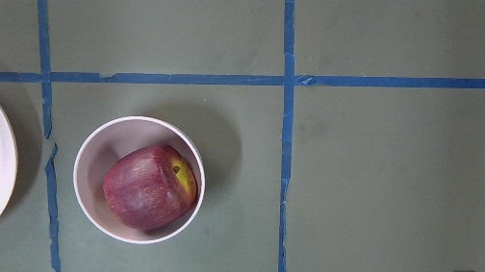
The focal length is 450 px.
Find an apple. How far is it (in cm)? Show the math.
Pixel: (150, 185)
Edge pixels: (114, 212), (187, 163)
Size in the image = sqrt((187 - 114)^2 + (212 - 163)^2) = 88 px
True size: about 7.6 cm
Depth = focal length * true size / size in the image = 450 * 7.6 / 88 = 38.9 cm
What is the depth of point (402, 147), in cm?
45.4
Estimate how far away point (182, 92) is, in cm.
44.9
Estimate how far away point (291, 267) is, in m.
0.477
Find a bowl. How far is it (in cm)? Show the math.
Pixel: (125, 135)
Edge pixels: (73, 180), (204, 180)
Size in the image = 204 - 73 = 131 px
True size: about 11.8 cm
Depth = focal length * true size / size in the image = 450 * 11.8 / 131 = 40.5 cm
